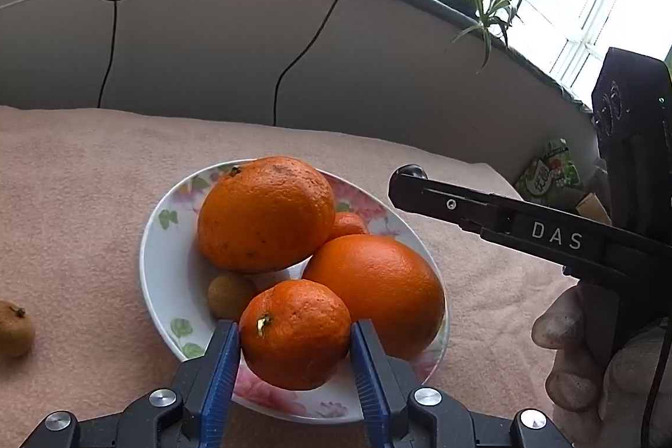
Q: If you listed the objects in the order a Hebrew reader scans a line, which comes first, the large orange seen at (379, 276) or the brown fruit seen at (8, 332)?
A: The large orange
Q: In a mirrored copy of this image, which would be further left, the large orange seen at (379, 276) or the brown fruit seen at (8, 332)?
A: The large orange
